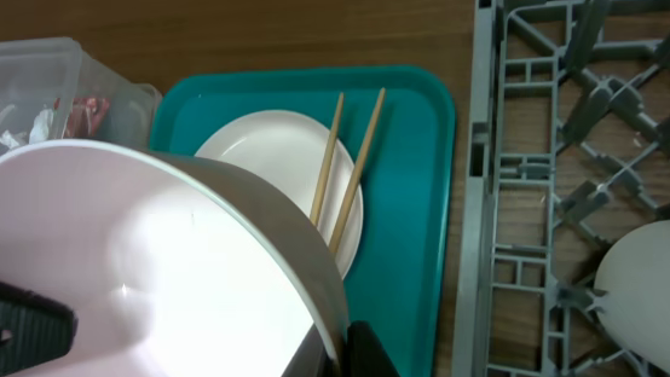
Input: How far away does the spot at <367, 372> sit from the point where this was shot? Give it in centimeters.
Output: The camera is 6.6 cm from the spot at <367, 372>.
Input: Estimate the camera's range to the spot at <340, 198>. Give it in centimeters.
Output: Its depth is about 31.2 cm.
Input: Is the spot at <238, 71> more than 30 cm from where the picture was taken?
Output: yep
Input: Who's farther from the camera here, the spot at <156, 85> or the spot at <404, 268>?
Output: The spot at <156, 85>, I'd say.
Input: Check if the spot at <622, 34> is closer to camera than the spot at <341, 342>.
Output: nope
